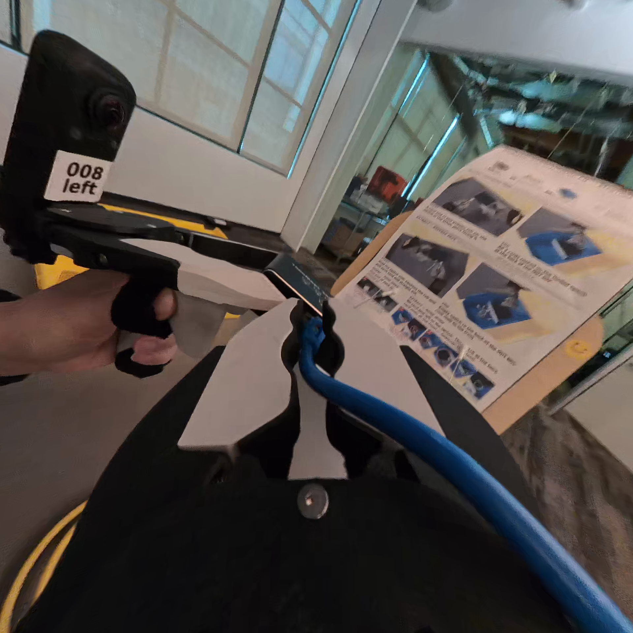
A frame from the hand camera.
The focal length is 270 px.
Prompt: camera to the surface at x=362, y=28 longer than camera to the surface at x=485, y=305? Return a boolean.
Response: true

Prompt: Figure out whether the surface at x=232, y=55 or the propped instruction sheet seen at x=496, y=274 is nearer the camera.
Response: the propped instruction sheet seen at x=496, y=274

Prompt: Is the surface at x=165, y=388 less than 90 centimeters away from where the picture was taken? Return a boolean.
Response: true

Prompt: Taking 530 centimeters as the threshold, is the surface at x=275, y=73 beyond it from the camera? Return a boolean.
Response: false

